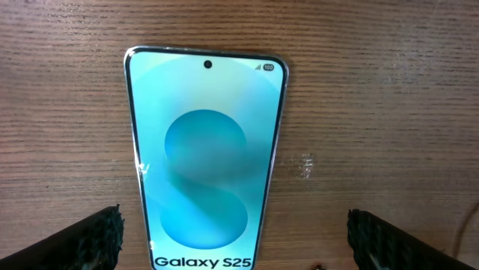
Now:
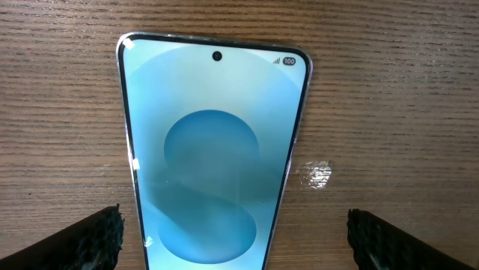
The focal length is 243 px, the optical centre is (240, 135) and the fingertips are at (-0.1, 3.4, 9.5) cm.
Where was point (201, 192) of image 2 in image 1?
[197, 182]
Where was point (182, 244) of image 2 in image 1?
[183, 231]
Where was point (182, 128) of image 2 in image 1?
[180, 126]
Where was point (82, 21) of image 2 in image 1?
[95, 37]
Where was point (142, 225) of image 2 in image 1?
[146, 214]
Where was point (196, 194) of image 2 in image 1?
[193, 185]
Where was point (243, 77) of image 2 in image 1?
[230, 82]
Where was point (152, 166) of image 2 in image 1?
[154, 160]
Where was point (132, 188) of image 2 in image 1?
[137, 180]
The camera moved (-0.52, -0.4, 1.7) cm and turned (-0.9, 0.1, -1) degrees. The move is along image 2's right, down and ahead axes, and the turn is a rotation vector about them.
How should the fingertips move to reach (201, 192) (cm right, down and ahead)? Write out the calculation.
In image 1: (197, 182)
Lens distortion: small
With the camera's turn undone = (197, 182) rotated by (0.9, -0.1, 1) degrees = (196, 177)
Parallax in y = 177 − 192 = -15 px
Pixels from centre = 177 − 135 = 42 px
Depth = (focal length × move down − pixels from centre × move ahead) ÷ parallax = (243 × (-0.4) − 42 × 1.7) ÷ (-15) = (-97.2 − 71.4) ÷ (-15) = -168.6 ÷ (-15) = 11.2 cm
Right of the camera = (x − centre x) × depth ÷ focal length = (201 − 240) × 11.2 ÷ 243 = -1.8 cm
Down from the camera = (y − centre y) × depth ÷ focal length = (192 − 135) × 11.2 ÷ 243 = 2.6 cm
From the fingertips = (right, down, depth) − fingertips = (-1.8, 2.6, 11.2) − (-0.1, 3.4, 9.5) = (-1.7, -0.8, 1.7) cm
Between the fingers? no
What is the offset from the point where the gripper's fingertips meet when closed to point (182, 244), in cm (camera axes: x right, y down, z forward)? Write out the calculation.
In image 1: (183, 231)
Lens distortion: small
With the camera's turn undone = (183, 231) rotated by (0.9, -0.1, 1) degrees = (181, 226)
Parallax in y = 226 − 244 = -18 px
Pixels from centre = 226 − 135 = 91 px
Depth = (focal length × move down − pixels from centre × move ahead) ÷ parallax = (243 × (-0.4) − 91 × 1.7) ÷ (-18) = (-97.2 − 154.7) ÷ (-18) = -251.9 ÷ (-18) = 14.0 cm
Right of the camera = (x − centre x) × depth ÷ focal length = (182 − 240) × 14.0 ÷ 243 = -3.3 cm
Down from the camera = (y − centre y) × depth ÷ focal length = (244 − 135) × 14.0 ÷ 243 = 6.3 cm
From the fingertips = (right, down, depth) − fingertips = (-3.3, 6.3, 14.0) − (-0.1, 3.4, 9.5) = (-3.2, 2.9, 4.5) cm
Between the fingers? no
